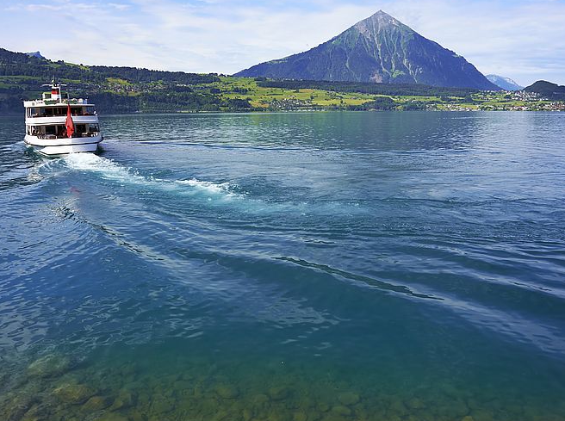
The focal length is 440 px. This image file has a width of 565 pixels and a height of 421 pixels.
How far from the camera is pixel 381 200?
129 feet

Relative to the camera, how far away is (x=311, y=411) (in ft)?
45.5

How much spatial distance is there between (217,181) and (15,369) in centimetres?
3549

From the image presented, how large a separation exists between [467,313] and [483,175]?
1467 inches

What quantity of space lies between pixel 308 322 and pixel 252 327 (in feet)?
8.08

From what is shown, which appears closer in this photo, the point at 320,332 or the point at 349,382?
the point at 349,382

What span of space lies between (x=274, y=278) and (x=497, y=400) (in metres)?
12.5

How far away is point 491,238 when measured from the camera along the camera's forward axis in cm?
2830

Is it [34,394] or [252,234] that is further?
[252,234]

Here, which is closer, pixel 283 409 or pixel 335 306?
pixel 283 409

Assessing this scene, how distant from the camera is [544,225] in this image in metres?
30.6

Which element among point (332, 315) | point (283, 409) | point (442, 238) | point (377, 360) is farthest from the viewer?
point (442, 238)

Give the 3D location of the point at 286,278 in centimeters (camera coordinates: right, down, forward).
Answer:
(24, 365, 2369)

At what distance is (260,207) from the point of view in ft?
125

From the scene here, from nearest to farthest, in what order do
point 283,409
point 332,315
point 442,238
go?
1. point 283,409
2. point 332,315
3. point 442,238

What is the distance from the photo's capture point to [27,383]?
15713mm

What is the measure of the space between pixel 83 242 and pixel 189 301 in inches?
519

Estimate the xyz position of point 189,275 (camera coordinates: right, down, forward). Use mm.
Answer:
(-5095, 3590, 24536)

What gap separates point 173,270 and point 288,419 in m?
13.7

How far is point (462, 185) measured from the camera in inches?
1788

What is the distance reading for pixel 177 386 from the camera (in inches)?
604

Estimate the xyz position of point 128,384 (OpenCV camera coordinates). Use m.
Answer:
(-5.25, 5.97, 15.53)

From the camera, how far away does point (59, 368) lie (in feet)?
54.4
